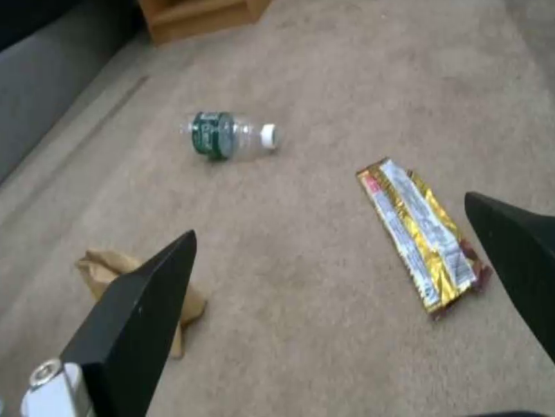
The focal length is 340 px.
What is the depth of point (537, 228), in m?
0.10
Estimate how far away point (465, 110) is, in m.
0.52
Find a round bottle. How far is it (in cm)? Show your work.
Location: (229, 136)
Endpoints: (189, 136), (277, 136)
Size in the image = 277 − 189 = 88 px
True size ≈ 15.1 cm
Depth = focal length × true size / size in the image = 340 × 15.1 / 88 = 58.3 cm
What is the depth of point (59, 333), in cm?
43.7
